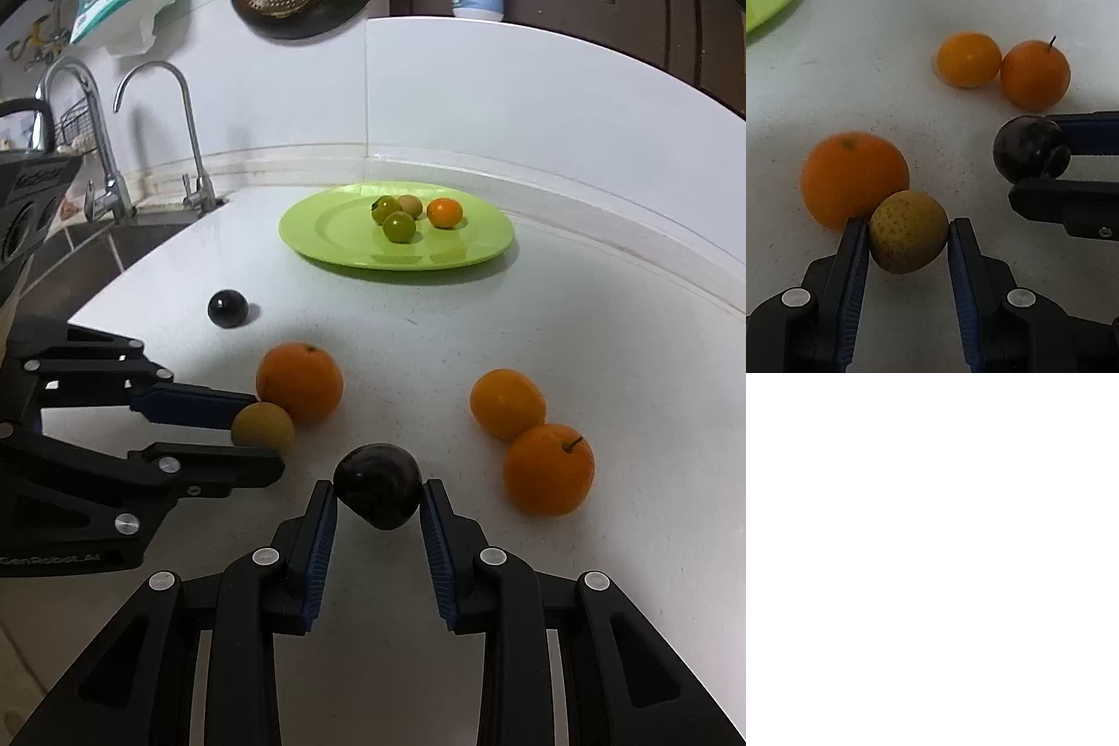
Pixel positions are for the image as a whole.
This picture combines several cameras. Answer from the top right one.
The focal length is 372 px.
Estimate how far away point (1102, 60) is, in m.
0.256
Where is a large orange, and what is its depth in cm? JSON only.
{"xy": [853, 179], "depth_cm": 12.7}
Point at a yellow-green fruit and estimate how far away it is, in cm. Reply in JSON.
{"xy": [907, 239], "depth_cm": 11.2}
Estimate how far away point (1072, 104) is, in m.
0.217
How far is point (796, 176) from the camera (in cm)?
16.2
